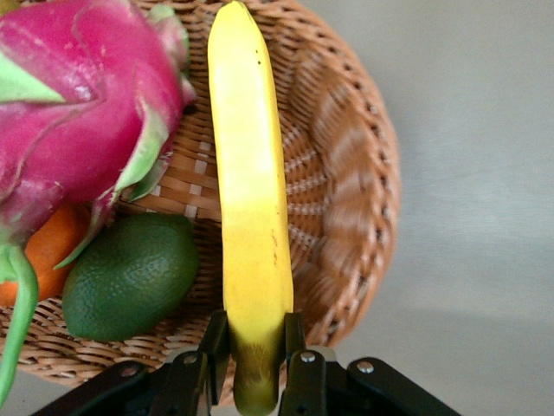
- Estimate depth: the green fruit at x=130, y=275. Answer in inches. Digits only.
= 7.0
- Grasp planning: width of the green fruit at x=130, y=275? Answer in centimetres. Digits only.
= 7.3
